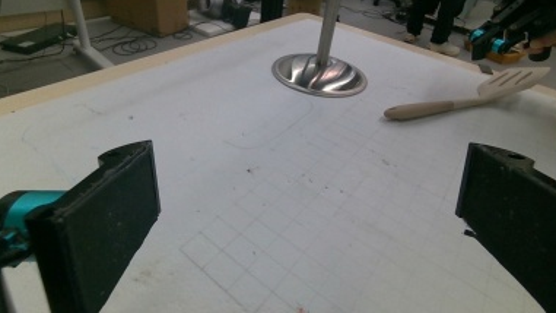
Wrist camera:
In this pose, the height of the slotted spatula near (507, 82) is 2.0 inches.
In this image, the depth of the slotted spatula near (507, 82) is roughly 19.1 inches.
